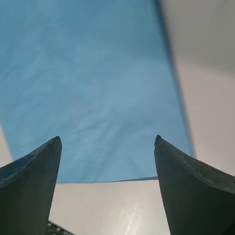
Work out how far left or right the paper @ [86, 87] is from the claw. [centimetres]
left by 2.6 centimetres

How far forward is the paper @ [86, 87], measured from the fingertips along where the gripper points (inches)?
4.3 inches

